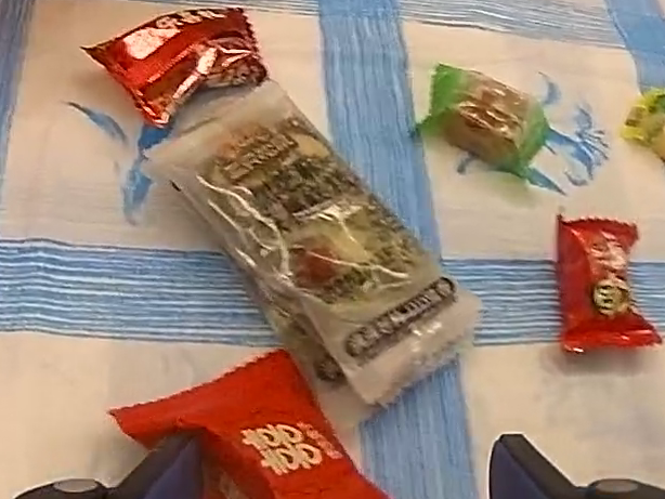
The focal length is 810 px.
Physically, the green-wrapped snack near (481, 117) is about 3.9cm in length.
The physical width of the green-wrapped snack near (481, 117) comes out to 2.3cm.
